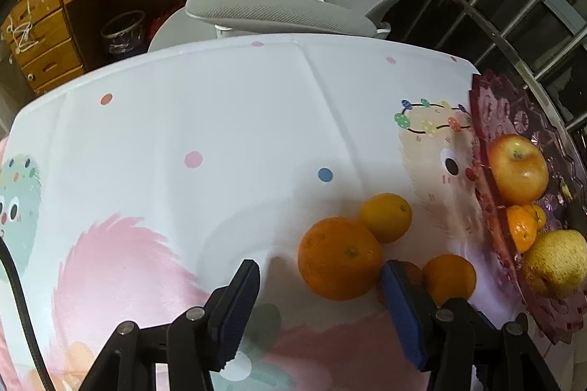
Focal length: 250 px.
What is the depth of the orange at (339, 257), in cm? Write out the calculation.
True span ≈ 4.2 cm
Edges: (325, 297), (352, 221)
Span in pixels = √((352 - 325)² + (297 - 221)²) = 81 px
Distance from the camera = focal length × true span / span in pixels = 250 × 4.2 / 81 = 13.0 cm
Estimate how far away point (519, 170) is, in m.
0.149
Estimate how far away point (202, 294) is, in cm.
12.6
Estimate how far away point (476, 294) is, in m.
0.175
